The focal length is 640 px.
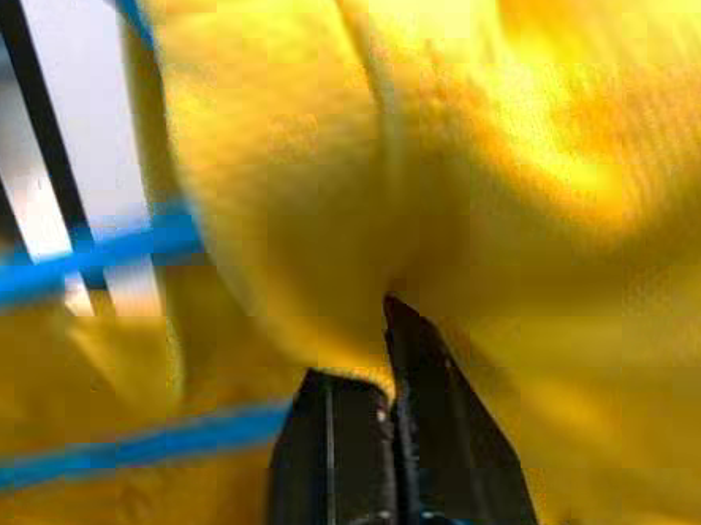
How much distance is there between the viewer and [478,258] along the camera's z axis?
0.083 meters

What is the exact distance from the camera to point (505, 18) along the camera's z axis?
74 mm

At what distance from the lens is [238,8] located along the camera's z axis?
0.065 metres

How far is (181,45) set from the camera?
0.066 m

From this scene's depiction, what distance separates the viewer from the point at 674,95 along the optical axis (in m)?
0.067

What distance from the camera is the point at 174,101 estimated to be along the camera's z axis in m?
0.066

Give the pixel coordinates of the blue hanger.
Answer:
(0,280)

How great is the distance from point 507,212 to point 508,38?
2.0cm

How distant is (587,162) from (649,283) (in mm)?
20

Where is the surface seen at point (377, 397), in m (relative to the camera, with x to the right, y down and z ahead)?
(0.003, 0.016, 0.079)

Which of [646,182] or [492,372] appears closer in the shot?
[646,182]

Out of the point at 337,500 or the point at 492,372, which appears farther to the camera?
the point at 492,372

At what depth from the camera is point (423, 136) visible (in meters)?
0.067

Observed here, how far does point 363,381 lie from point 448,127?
3.3 centimetres

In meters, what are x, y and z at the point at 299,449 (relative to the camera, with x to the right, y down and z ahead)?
(-0.006, 0.022, 0.075)

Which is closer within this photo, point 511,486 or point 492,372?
point 511,486

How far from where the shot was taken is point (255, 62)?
0.214 feet
